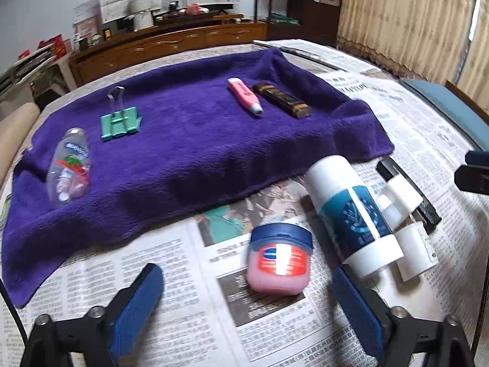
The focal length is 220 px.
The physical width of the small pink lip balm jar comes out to 1.3 inches.
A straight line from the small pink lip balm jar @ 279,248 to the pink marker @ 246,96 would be 6.8 inches long.
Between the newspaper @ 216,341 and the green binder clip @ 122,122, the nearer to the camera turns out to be the newspaper.
